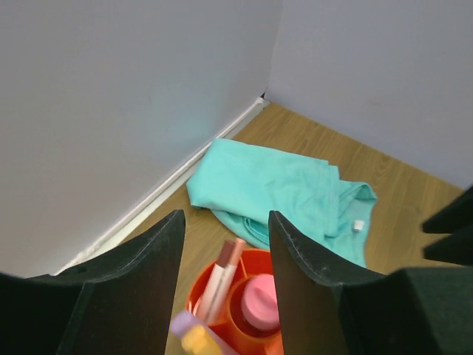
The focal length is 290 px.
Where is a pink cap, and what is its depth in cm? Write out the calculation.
Location: (259, 299)
Endpoints: (255, 277), (262, 330)
Apparent size = sqrt((262 - 255)^2 + (330 - 277)^2) = 53 px
Real size: about 4.8 cm
Depth = focal length * real size / apparent size = 290 * 4.8 / 53 = 26.3 cm
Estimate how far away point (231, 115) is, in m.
0.650
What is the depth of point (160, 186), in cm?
52.0
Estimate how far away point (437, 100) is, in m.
0.556
